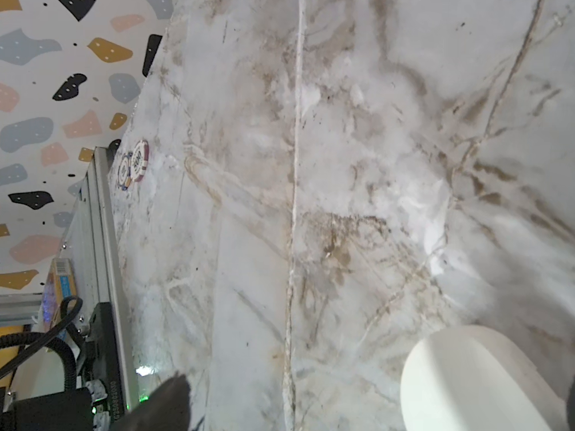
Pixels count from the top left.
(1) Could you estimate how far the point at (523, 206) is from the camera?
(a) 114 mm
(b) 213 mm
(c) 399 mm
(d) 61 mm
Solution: a
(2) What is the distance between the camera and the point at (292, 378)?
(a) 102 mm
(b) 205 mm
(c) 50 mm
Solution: b
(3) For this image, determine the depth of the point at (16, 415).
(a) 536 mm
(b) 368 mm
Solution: b
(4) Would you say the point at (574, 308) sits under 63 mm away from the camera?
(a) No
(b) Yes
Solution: a
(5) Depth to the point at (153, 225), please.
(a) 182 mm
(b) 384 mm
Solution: b
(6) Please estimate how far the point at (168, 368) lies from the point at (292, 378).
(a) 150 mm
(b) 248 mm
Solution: a
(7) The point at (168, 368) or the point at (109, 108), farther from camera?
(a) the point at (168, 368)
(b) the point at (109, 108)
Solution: b
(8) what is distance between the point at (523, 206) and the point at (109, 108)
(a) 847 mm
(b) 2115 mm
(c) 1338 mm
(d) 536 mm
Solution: d
